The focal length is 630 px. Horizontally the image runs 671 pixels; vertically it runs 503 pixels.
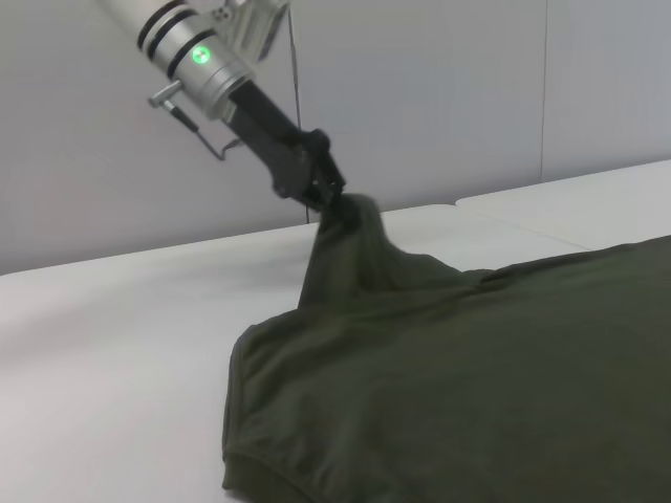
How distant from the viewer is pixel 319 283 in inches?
22.40

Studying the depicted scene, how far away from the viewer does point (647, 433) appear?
1.121 ft

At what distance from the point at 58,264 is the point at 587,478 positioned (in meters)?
0.663

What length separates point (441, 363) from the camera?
42.8 cm

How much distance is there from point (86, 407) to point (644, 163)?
948 millimetres

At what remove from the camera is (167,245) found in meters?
0.819

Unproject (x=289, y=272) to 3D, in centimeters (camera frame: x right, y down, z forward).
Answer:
(-5.5, 2.1, 66.5)

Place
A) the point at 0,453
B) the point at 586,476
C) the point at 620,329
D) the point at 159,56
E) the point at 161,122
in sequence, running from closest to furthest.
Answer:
the point at 586,476 → the point at 0,453 → the point at 620,329 → the point at 159,56 → the point at 161,122

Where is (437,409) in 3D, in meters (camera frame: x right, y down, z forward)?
(0.057, 0.092, 0.376)

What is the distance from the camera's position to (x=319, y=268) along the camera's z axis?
0.578 metres

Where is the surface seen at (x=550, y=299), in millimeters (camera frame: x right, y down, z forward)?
(171, 38, 523)

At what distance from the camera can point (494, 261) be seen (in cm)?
64.8

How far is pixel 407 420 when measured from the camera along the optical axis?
365mm

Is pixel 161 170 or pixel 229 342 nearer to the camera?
pixel 229 342

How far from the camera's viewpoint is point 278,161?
0.578m

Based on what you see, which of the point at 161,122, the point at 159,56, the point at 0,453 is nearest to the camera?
the point at 0,453

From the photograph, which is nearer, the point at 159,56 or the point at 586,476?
the point at 586,476

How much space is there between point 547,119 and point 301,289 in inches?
22.28

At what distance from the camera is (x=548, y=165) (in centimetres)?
100.8

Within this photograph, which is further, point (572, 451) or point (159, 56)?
point (159, 56)

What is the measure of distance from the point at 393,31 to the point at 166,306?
48.9 centimetres

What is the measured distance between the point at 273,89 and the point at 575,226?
1.336ft

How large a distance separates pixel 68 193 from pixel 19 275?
0.110 m
